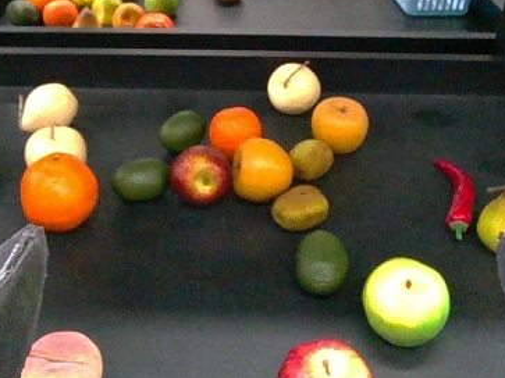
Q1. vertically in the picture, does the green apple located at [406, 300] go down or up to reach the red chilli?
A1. up

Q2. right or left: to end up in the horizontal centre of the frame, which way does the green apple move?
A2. left

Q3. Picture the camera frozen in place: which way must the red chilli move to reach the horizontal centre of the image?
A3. left

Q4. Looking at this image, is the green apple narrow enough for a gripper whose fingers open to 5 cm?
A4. nope

